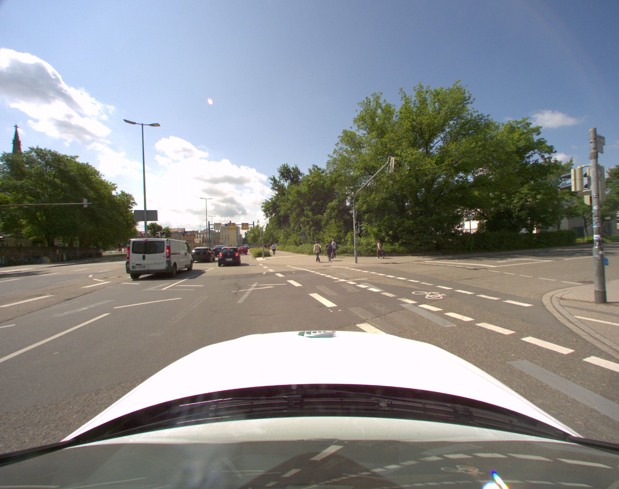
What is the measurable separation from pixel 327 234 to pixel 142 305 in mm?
21676

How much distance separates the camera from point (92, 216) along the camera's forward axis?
3737 centimetres

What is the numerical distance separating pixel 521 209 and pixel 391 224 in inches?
640

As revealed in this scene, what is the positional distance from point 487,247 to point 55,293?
31324 mm

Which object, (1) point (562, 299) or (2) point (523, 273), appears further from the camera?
(2) point (523, 273)

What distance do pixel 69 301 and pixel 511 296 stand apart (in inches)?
486

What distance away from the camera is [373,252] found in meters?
22.9

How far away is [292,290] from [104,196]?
2124 inches

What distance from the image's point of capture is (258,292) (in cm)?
728

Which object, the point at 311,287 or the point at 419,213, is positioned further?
the point at 419,213

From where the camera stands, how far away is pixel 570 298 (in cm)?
573

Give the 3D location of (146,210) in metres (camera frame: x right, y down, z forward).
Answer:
(-14.61, -2.78, 20.17)

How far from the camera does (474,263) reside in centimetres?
1365

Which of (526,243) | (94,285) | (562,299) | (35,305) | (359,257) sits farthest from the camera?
(526,243)

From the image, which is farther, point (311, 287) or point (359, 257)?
point (359, 257)

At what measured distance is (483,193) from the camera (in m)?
24.7

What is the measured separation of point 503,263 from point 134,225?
198ft

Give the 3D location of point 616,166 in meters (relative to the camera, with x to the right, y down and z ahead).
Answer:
(58.01, -14.41, 44.32)

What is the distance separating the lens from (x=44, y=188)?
111 ft

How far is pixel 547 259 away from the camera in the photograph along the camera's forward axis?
1477 centimetres

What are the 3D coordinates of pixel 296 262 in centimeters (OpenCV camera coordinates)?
(-151, 165, 2006)

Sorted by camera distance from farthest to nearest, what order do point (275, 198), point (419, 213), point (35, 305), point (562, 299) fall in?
1. point (275, 198)
2. point (419, 213)
3. point (35, 305)
4. point (562, 299)

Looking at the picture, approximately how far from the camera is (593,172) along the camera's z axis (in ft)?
17.3
